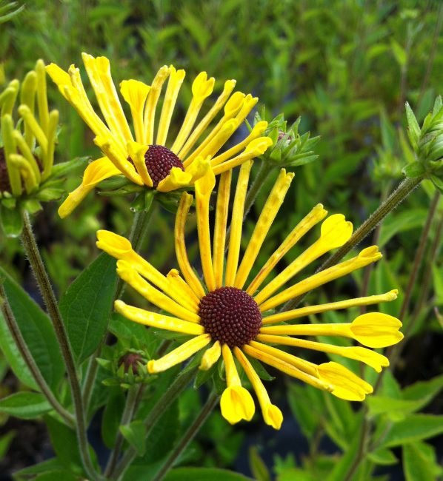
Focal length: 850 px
Need depth of the green stalk located at column 364, row 229 from the camera. Answer in centimeters. Digits only.
20.5
How far from the flower center disc located at column 230, row 316 is the thin plant stem located at column 395, row 348? Answer in centimeters. Digits only.
12.7
I'd like the distance from the camera to the hairy green stem located at column 120, row 287. Answer in centimeters. Digits only.
20.9
How far away from the viewer does the flower center disc located at column 230, row 316 sit? Answer in centimeters. Digits only.
19.4
Could you check which is nearer to the camera, the thin plant stem located at column 395, row 348 or the yellow rudbeckia flower located at column 252, row 301?
yellow rudbeckia flower
